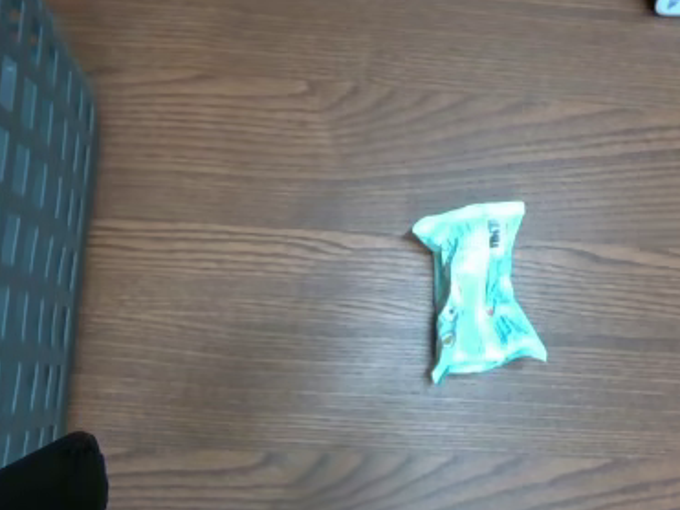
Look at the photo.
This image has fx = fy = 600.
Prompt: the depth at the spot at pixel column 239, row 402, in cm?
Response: Roughly 43.6cm from the viewpoint.

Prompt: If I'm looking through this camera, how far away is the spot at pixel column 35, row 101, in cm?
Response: 35.4cm.

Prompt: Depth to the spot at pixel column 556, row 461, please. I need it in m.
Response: Roughly 0.418m.

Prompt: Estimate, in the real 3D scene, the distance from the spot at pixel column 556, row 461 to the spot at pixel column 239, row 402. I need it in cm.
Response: I get 23.4cm.

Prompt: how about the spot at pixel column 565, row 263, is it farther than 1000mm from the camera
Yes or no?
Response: no

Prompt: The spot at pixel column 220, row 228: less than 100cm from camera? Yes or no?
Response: yes

